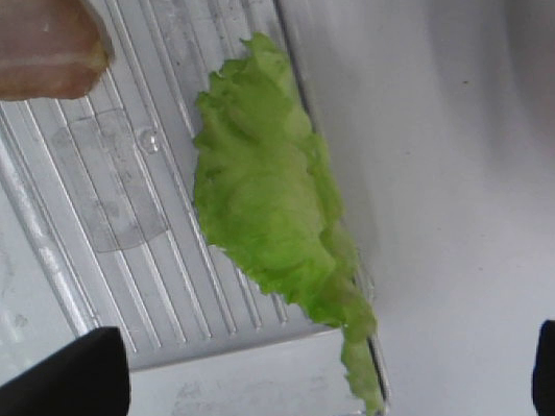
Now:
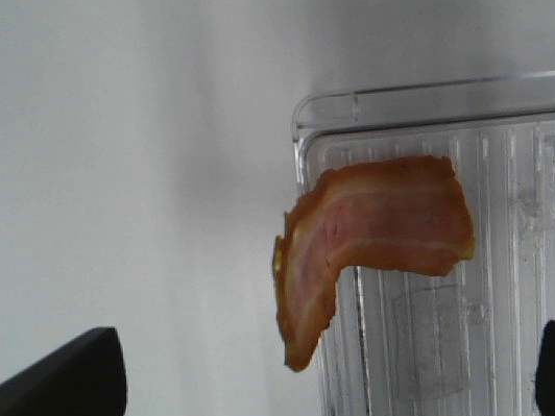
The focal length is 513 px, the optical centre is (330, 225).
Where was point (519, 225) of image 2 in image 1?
[157, 20]
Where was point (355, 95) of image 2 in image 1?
out of view
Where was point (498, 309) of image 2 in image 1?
[170, 130]
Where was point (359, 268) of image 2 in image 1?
[1, 107]
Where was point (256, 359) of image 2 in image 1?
out of view
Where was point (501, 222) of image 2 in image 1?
[138, 21]
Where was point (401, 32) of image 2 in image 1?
out of view
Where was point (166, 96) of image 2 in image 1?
out of view
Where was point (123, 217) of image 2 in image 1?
out of view
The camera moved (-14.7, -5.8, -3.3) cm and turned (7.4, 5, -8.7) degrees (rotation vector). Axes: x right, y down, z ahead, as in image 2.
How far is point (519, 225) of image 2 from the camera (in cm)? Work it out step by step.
Match in image 1: (157, 20)
Lens distortion: small
Without the rotation = (157, 20) rotated by (-7.4, -5, 8.7) degrees = (143, 62)
Disparity in x = 143 - 519 = -376 px
Pixels from centre = 143 - 330 = -187 px
Depth = (focal length · move right - pixels from centre · move ahead) / disparity = (513 · (-14.7) - (-187) · (-3.3)) / (-376) = (-7541.1 - 617.1) / (-376) = -8158.2 / (-376) = 21.7 cm
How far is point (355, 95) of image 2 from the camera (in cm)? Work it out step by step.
Match in image 1: out of view, so can't triangulate
Estimated depth ≈ 21.0 cm
